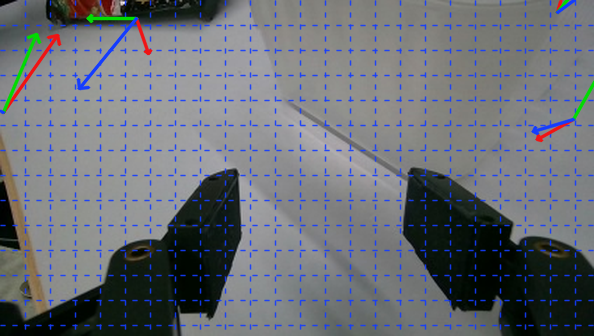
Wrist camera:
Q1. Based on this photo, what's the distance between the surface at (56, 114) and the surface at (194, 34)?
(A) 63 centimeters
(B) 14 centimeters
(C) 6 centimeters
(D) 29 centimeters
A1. B

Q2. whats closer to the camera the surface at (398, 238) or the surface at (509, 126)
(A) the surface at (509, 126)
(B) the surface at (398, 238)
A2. B

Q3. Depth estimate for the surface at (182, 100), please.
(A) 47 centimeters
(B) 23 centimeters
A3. B

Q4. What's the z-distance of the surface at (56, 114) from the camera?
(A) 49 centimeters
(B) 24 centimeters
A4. B

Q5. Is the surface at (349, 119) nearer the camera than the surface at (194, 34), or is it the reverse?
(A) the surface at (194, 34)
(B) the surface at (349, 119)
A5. B

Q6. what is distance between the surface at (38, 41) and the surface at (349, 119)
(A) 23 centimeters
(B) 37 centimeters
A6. B

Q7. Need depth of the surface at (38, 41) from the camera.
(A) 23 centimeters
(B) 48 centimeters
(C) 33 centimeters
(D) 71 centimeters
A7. C

